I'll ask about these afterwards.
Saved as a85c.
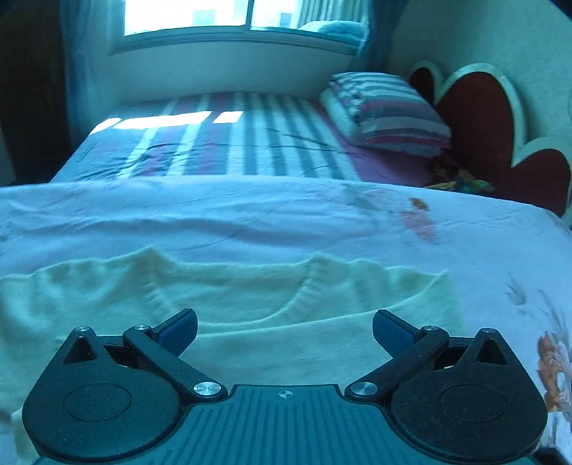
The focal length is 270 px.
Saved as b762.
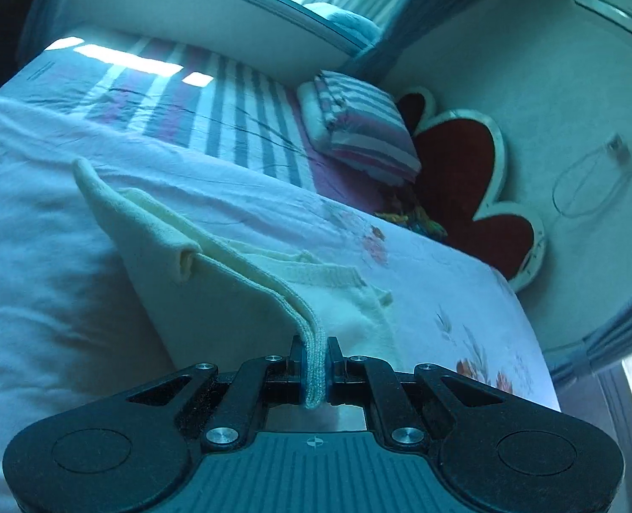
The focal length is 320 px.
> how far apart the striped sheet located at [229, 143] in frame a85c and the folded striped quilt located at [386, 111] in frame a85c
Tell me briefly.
Around 69.2cm.
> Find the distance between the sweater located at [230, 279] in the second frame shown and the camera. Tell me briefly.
Close to 16.7cm.
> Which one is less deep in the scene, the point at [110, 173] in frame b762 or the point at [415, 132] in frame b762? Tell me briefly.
The point at [110, 173] in frame b762.
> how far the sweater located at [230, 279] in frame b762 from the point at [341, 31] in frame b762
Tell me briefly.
Close to 199.5cm.
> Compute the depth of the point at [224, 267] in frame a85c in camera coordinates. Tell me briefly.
22.5cm.
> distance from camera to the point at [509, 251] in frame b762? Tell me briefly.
Around 118.1cm.
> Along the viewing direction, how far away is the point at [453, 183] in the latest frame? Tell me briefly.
It's roughly 146.1cm from the lens.
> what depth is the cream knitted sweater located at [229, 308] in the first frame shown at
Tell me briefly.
I'd estimate 20.5cm.
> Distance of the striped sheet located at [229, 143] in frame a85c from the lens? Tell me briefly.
About 98.7cm from the camera.
